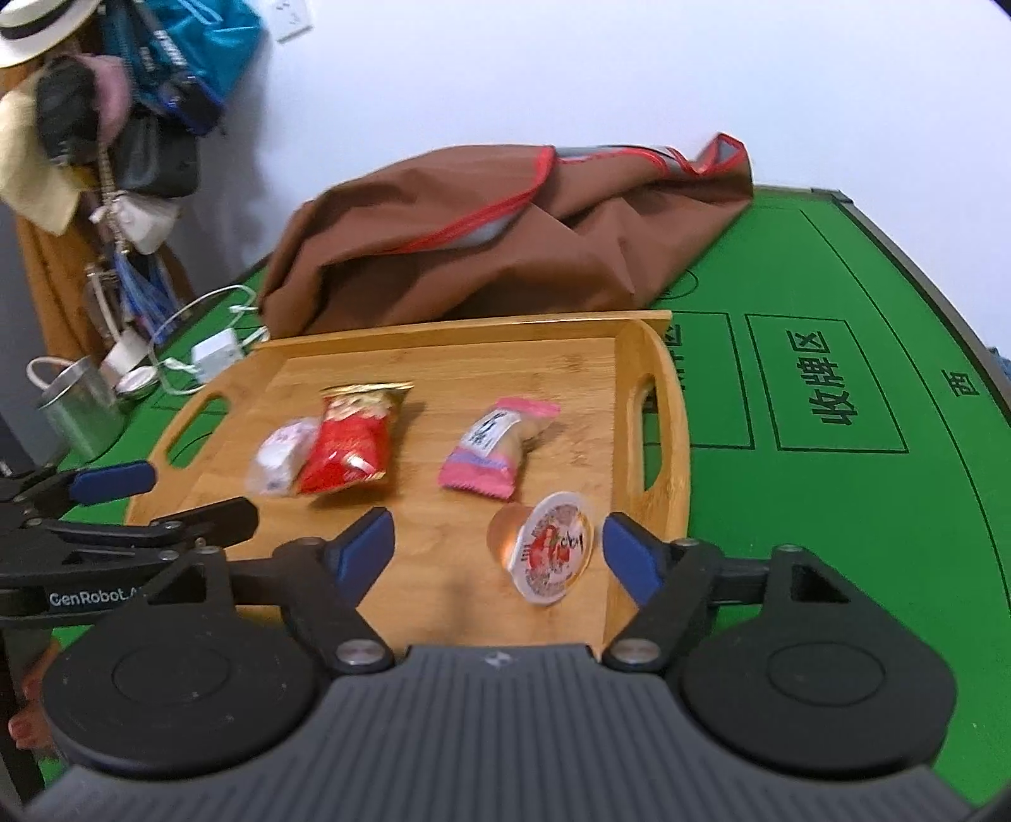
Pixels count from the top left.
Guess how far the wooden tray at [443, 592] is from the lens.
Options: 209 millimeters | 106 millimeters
209 millimeters

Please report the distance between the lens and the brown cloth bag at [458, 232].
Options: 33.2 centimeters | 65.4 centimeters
33.2 centimeters

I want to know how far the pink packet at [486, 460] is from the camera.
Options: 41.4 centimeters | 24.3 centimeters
24.3 centimeters

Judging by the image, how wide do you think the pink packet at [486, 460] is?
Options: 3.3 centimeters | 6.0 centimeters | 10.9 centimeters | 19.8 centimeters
3.3 centimeters

